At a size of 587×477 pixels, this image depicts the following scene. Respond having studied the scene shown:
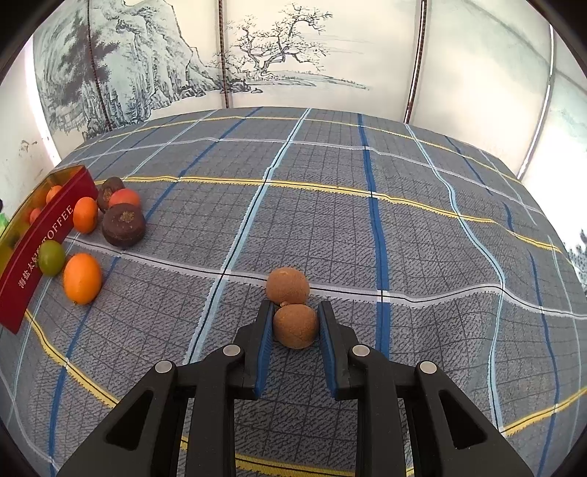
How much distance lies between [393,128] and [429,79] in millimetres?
236

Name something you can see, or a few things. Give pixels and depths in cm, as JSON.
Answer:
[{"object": "brown fruit", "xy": [296, 326], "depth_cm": 10.5}, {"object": "cloth", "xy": [367, 228], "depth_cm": 17.4}]

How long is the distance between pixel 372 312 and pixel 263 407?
83mm

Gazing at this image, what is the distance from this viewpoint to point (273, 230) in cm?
17.0

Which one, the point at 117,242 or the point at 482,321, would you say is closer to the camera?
the point at 482,321

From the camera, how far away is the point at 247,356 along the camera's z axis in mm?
78

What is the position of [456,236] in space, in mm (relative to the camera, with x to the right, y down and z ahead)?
(151, -12, 171)

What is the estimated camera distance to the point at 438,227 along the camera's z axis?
0.580 feet

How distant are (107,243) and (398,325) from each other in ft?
0.818

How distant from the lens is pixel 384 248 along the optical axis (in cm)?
15.9

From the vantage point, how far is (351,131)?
0.317m

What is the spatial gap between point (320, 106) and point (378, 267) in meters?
0.512

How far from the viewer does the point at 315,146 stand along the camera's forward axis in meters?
0.271

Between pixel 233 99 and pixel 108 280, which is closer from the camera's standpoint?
pixel 108 280

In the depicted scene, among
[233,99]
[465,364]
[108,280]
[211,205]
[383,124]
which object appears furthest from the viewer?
[233,99]

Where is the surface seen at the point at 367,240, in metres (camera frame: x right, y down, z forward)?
(0.055, -0.006, 0.165)

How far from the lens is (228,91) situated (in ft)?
1.631

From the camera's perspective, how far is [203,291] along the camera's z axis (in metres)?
0.135
